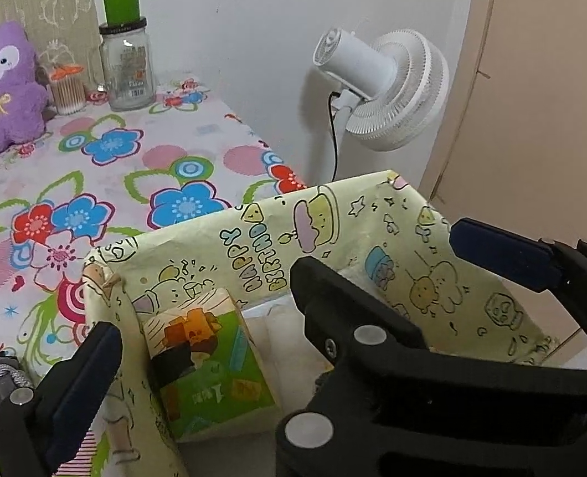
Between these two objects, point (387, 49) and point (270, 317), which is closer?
point (270, 317)

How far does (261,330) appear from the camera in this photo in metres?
0.200

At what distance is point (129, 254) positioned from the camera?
0.147 meters

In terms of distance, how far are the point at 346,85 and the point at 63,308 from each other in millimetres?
621

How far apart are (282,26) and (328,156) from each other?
420 mm

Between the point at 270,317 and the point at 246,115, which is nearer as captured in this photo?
the point at 270,317

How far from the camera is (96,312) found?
0.120 m

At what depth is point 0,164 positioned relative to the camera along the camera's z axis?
0.333 m

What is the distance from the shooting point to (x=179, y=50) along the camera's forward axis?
547 mm

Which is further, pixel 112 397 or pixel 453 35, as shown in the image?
pixel 453 35

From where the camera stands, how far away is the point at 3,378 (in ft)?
0.454

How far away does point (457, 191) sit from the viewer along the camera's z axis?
1132 mm

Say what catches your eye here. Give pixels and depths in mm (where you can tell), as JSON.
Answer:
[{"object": "white floor fan", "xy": [391, 91], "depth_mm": 614}, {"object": "door", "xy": [569, 41]}, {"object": "green lid", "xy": [122, 8], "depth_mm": 343}, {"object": "green tissue pack", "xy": [211, 359], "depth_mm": 156}, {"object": "yellow cartoon-print box", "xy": [264, 229], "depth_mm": 184}, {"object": "purple plush", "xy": [4, 85], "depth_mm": 315}]

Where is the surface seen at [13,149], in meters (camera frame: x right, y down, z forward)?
(-0.400, -0.131, 0.359)

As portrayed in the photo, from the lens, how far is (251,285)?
0.673 feet

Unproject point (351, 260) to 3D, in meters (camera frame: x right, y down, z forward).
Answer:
(0.043, 0.016, 0.247)

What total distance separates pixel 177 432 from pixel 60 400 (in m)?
0.089

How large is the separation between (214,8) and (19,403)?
0.670 m
